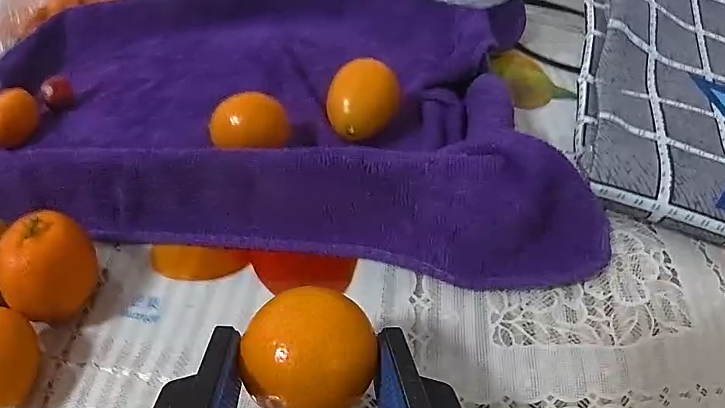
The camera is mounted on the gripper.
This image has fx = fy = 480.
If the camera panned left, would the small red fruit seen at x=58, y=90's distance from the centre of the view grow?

no

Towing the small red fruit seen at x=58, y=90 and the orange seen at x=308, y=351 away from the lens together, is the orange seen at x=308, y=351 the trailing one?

yes

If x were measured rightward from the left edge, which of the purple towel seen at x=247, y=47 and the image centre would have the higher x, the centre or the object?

the centre

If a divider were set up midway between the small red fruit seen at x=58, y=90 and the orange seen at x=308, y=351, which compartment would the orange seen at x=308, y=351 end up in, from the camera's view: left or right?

right

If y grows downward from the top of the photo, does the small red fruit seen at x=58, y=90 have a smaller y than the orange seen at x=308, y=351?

yes

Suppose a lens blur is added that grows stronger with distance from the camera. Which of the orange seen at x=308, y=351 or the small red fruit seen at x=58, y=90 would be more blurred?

the small red fruit

